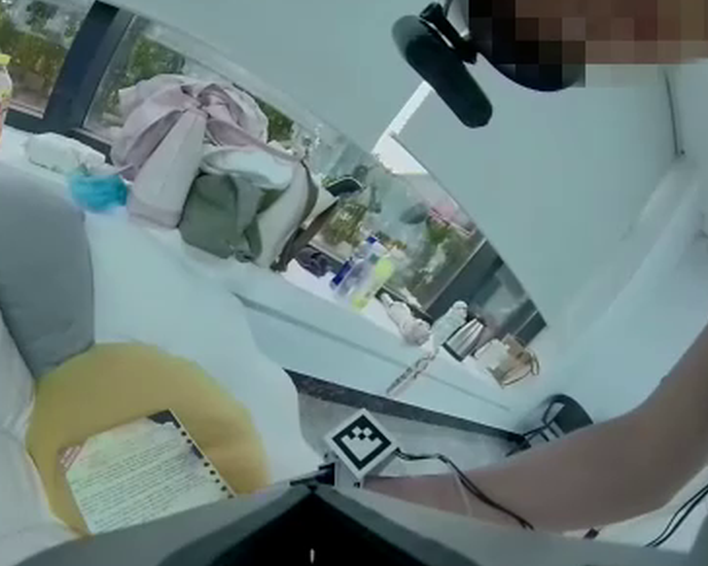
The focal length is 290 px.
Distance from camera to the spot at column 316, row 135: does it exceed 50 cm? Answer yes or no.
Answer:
Yes
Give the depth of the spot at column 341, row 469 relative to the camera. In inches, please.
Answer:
It's about 10.9 in away.
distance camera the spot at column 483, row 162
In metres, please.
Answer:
Roughly 1.033 m from the viewpoint.
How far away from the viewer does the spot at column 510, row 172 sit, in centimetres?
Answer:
Roughly 109.8 cm from the viewpoint.
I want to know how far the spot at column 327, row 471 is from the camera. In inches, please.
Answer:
Roughly 11.2 in.
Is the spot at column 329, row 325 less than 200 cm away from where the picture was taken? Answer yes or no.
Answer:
Yes
